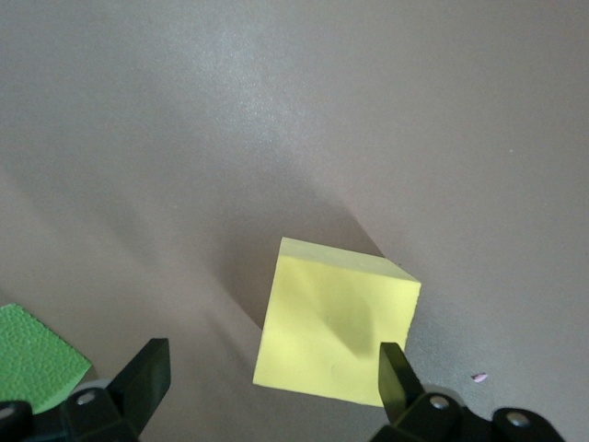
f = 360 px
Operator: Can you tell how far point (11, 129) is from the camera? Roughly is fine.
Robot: 21 cm
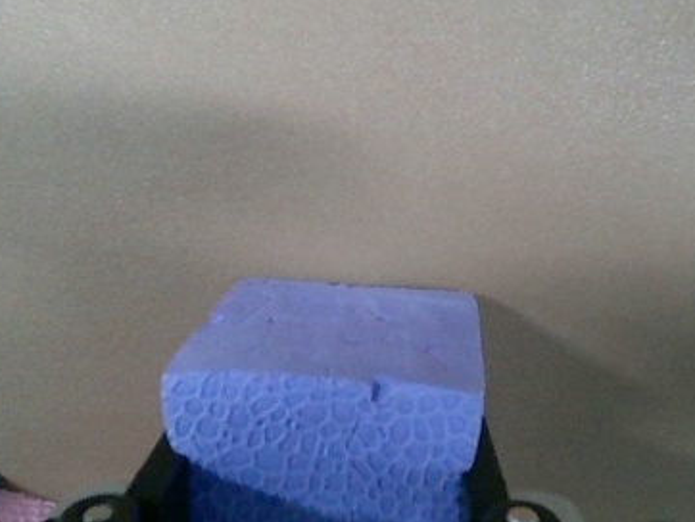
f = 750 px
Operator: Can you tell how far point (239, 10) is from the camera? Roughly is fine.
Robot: 18 cm
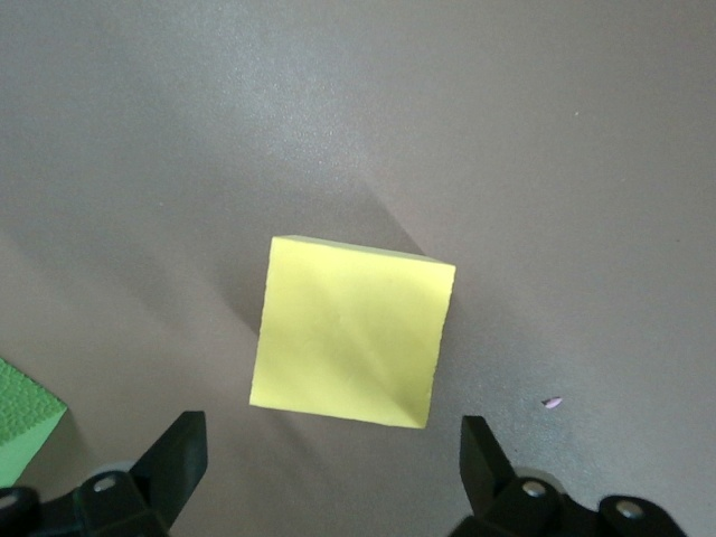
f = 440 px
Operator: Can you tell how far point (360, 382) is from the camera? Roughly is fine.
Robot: 15 cm
